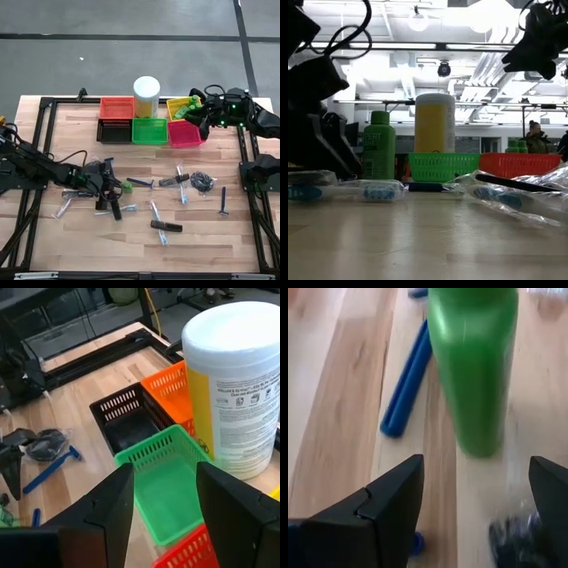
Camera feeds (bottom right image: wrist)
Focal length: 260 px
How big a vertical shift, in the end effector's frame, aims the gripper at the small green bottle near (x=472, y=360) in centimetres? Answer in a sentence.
The TCP, moving up or down in the tool frame to center on the small green bottle near (x=472, y=360), needs to go 4.8cm up.
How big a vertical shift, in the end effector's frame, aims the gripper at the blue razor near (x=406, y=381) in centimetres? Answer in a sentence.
The TCP, moving up or down in the tool frame to center on the blue razor near (x=406, y=381), needs to go 2.8cm up.
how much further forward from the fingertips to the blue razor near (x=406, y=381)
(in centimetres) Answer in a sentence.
The fingertips would draw even with the blue razor near (x=406, y=381) after a forward move of 5.7cm.
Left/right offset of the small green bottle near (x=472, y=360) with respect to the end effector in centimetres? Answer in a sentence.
I need to move sideways to line up with the small green bottle near (x=472, y=360), and the move is 0.5cm to the left.
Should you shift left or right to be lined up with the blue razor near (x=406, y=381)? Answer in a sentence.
To line up with the blue razor near (x=406, y=381), the gripper must shift left.
